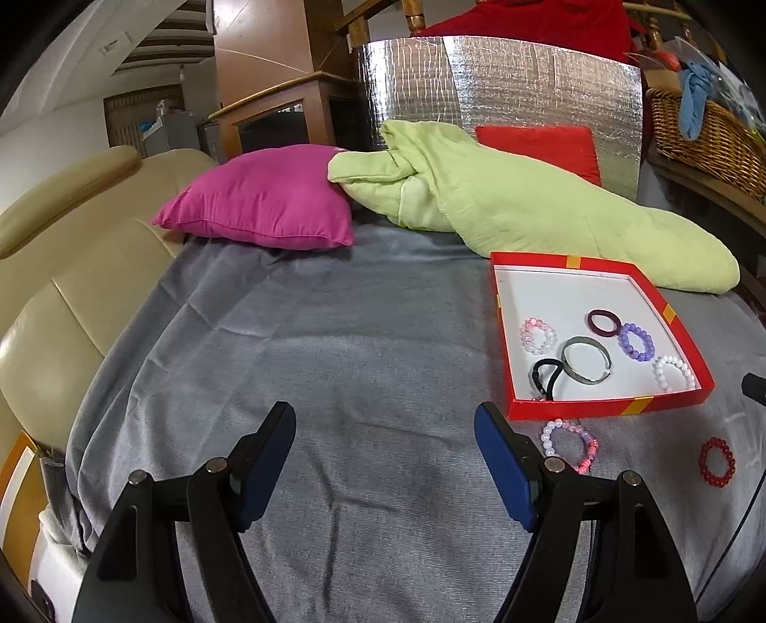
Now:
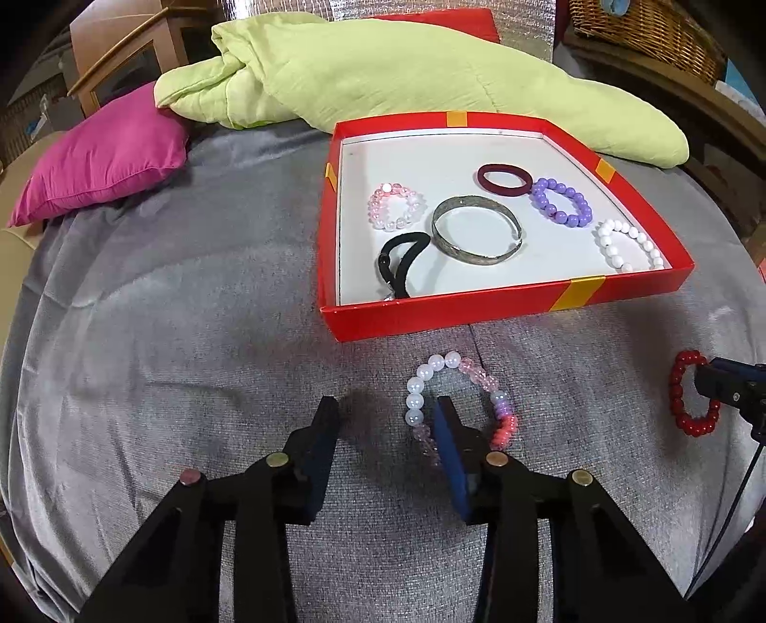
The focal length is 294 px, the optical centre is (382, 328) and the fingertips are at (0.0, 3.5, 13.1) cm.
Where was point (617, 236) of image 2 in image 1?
[668, 367]
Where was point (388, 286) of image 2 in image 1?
[540, 392]
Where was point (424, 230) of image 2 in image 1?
[557, 357]
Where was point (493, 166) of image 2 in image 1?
[597, 311]
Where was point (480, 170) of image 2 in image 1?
[589, 314]
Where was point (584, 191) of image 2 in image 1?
[652, 332]
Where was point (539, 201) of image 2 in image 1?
[623, 342]
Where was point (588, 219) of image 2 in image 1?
[651, 355]
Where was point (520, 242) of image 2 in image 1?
[610, 372]
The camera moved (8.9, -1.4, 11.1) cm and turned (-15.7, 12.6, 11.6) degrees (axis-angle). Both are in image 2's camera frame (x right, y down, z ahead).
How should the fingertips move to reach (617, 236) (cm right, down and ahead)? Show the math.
Match in image 1: (668, 367)
Lens distortion: too large to triangulate
Depth by eye ~ 17.0 cm
Right of the camera ~ 18.7 cm
Down from the camera ~ -7.3 cm
Offset = (right, down, depth) - fingertips = (18.7, -7.3, 17.0) - (0.0, 3.5, 13.1) = (18.7, -10.8, 3.9) cm
Between the fingers? no
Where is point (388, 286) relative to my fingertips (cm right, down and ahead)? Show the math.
Match in image 1: (540, 392)
Lens distortion: too large to triangulate
Depth by eye ~ 15.7 cm
Right of the camera = (x - centre x) * depth / focal length = (388 - 382) * 15.7 / 294 = 0.3 cm
Down from the camera = (y - centre y) * depth / focal length = (286 - 328) * 15.7 / 294 = -2.2 cm
Offset = (right, down, depth) - fingertips = (0.3, -2.2, 15.7) - (0.0, 3.5, 13.1) = (0.3, -5.7, 2.6) cm
Between the fingers? no
